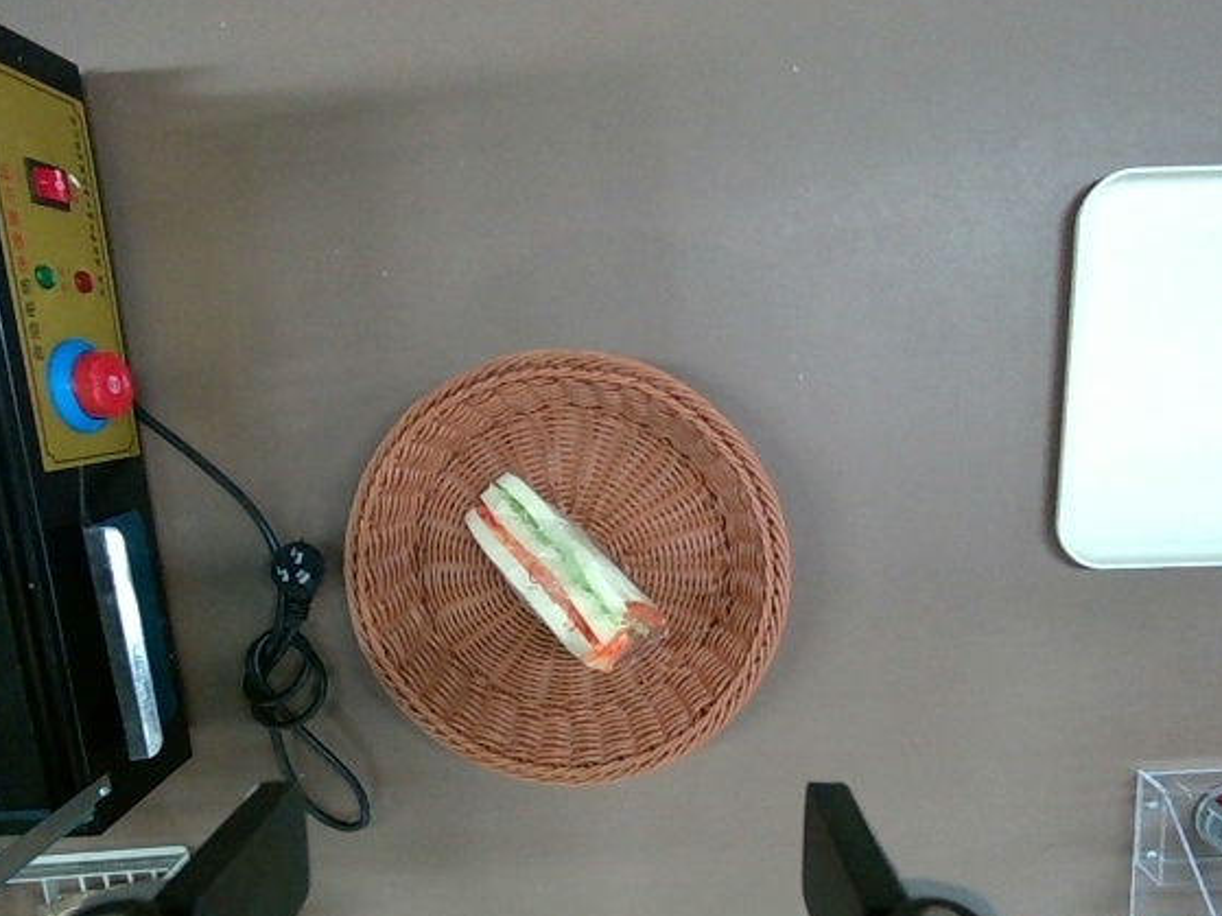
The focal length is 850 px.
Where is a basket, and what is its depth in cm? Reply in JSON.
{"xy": [414, 643], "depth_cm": 59.1}
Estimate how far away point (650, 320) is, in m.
0.577
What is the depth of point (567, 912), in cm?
66.4
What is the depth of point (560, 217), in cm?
56.6
